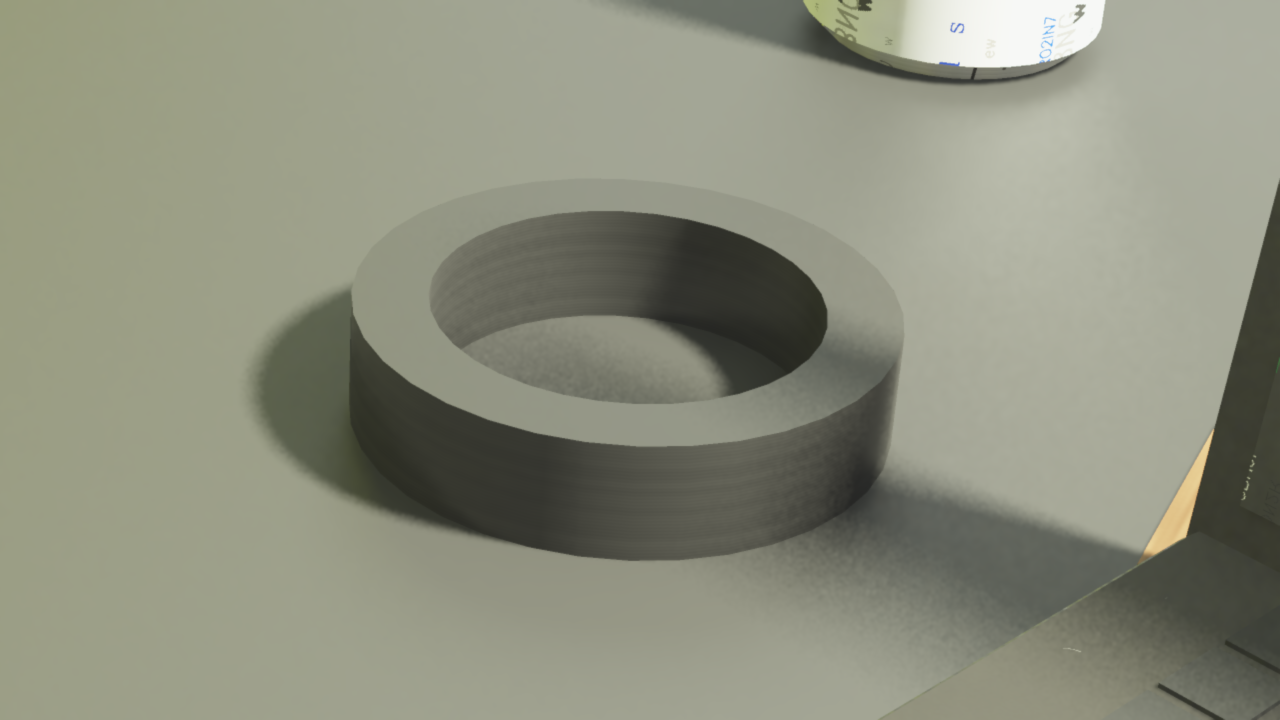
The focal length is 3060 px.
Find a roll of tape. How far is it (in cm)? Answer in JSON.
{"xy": [614, 452], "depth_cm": 53.6}
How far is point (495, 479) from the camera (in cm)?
54.5
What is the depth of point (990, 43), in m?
0.730
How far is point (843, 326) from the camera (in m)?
0.578
